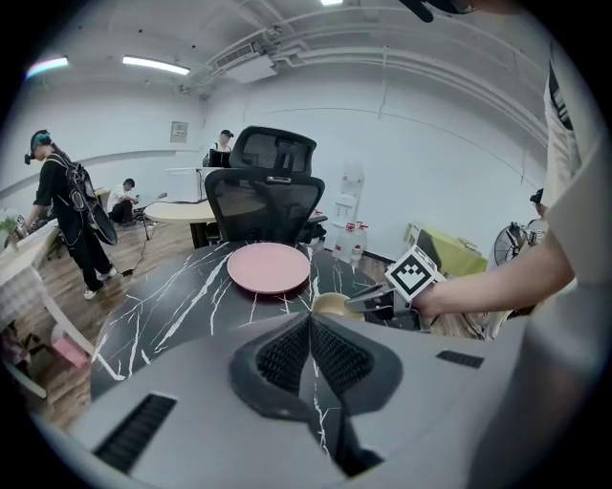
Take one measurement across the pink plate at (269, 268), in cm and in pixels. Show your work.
Actual size: about 24.1 cm
Opposite edges: (228, 268), (310, 268)
Apparent size = 310 - 228 = 82 px
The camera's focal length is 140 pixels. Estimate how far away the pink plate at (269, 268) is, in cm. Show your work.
Distance = focal length * actual size / apparent size = 140 * 24.1 / 82 = 41.1 cm
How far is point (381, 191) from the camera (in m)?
1.815
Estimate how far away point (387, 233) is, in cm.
197.4
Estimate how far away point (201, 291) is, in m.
0.314
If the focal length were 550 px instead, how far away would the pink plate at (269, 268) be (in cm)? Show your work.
Distance = focal length * actual size / apparent size = 550 * 24.1 / 82 = 161.6 cm
